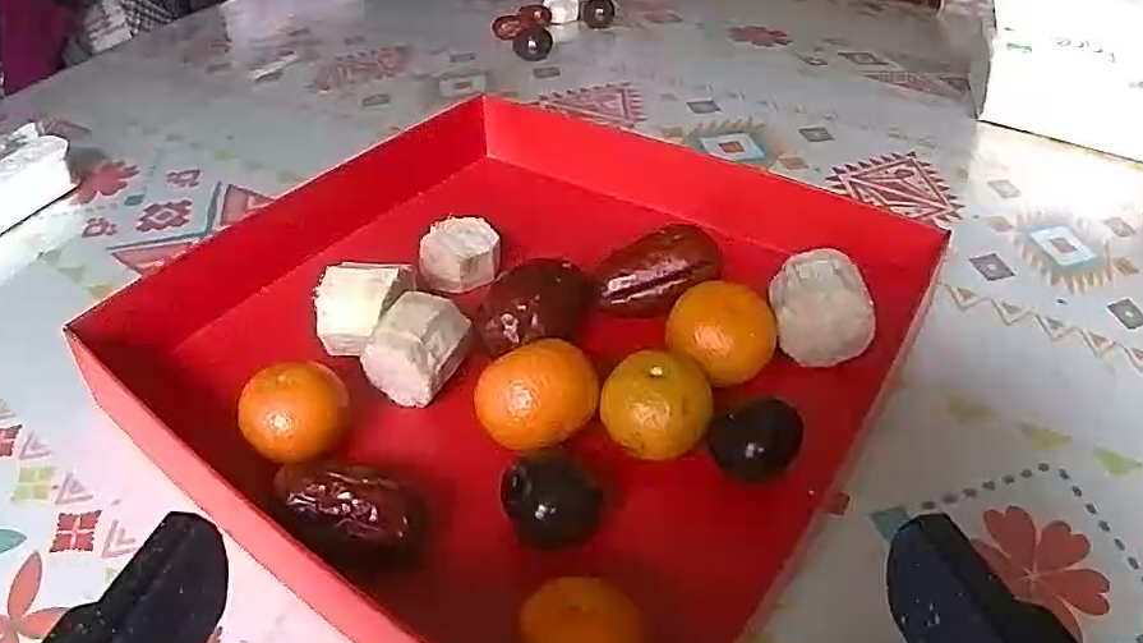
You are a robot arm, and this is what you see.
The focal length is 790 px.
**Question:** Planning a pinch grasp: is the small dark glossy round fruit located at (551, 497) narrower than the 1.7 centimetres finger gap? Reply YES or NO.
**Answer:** NO.

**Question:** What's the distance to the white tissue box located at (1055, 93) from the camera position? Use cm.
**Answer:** 41.0

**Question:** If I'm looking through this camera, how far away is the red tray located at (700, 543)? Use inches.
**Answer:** 8.1

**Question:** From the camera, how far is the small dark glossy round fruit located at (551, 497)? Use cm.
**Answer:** 19.6

